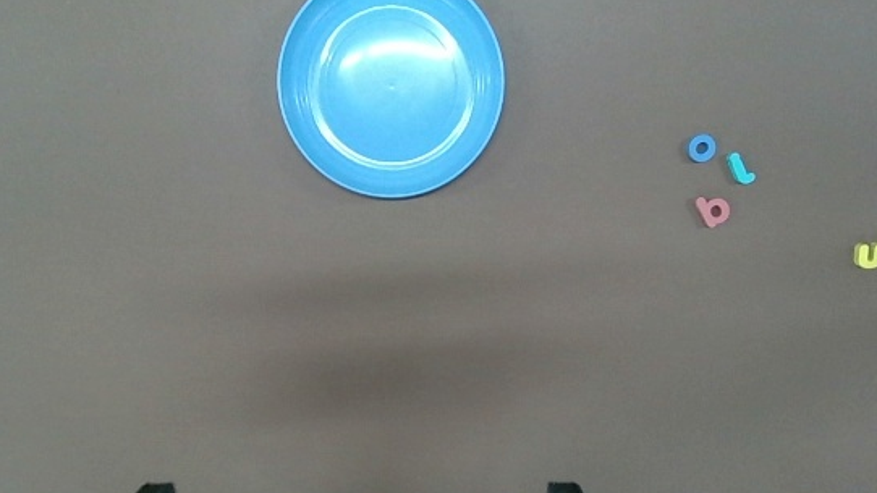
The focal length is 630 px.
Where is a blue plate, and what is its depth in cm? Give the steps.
Position in the image: (392, 78)
Edges: (310, 161), (471, 0)
Apparent size = sqrt((471 - 310)**2 + (161 - 0)**2) = 228 px
Actual size ~ 19.7 cm
Distance = focal length * actual size / apparent size = 630 * 19.7 / 228 = 54.4 cm
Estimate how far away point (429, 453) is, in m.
0.644
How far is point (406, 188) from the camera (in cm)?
56.8
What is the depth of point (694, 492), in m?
0.650
